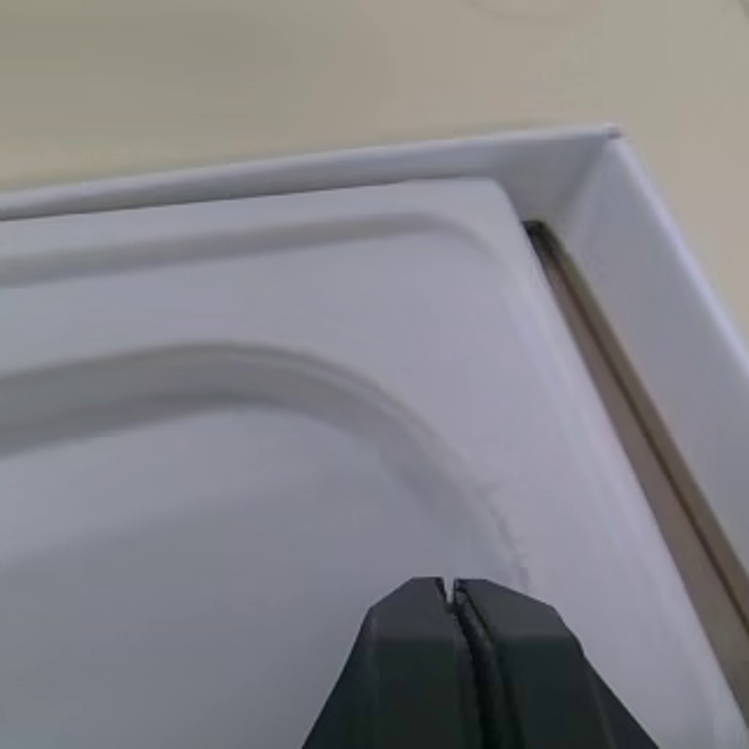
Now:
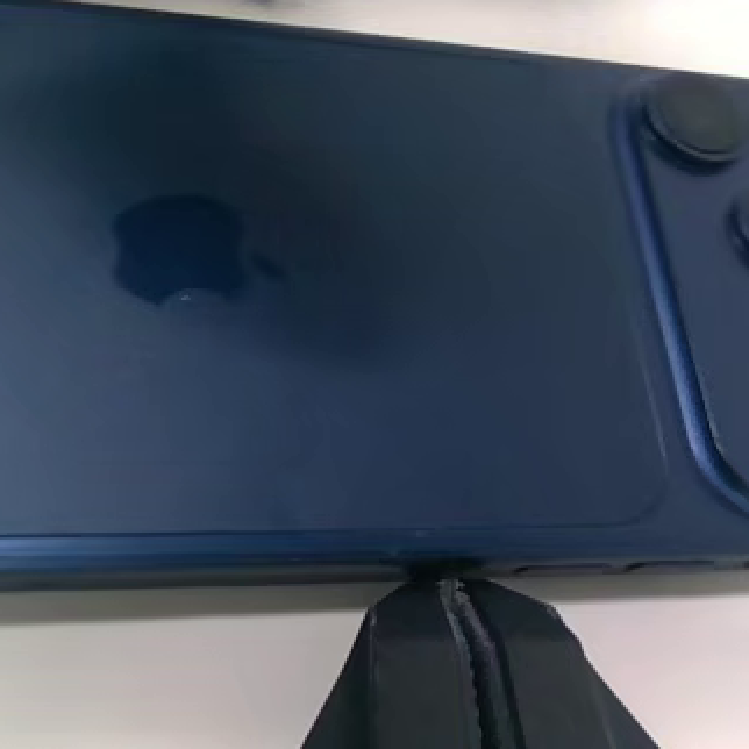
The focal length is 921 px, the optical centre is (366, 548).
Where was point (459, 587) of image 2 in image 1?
on the gripper
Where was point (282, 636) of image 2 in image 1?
out of view
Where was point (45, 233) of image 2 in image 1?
out of view
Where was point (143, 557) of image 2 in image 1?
out of view
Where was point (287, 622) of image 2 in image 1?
out of view
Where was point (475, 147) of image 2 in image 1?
out of view
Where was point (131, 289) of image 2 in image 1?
out of view
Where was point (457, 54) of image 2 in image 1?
out of view
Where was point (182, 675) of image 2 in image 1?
out of view
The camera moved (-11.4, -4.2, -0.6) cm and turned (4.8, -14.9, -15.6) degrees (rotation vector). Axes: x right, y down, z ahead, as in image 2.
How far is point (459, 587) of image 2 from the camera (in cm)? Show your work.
In image 1: it moves with the camera, so can't triangulate
Depth ≈ 8.9 cm
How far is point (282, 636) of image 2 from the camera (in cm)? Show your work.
In image 1: out of view, so can't triangulate
Depth ≈ 9.2 cm
